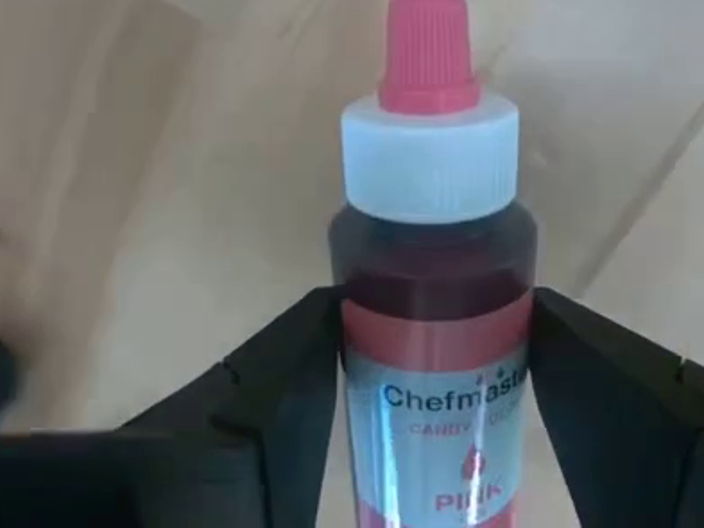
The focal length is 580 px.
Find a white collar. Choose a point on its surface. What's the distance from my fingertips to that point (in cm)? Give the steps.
Where the fingertips would meet: at (432, 308), depth ~ 10.9 cm
White collar: at (430, 165), depth ~ 8.3 cm
Ahead = object depth - fingertip depth = 8.3 - 10.9 = -2.6 cm
Right of the fingertips ~ -0.3 cm
Down from the fingertips ~ -2.5 cm
Distance = sqrt(ahead**2 + right**2 + down**2) = sqrt((-2.6)**2 + (-0.3)**2 + (-2.5)**2) = 3.6 cm
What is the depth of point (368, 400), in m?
0.095
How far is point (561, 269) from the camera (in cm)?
12.8
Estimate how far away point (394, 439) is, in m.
0.094
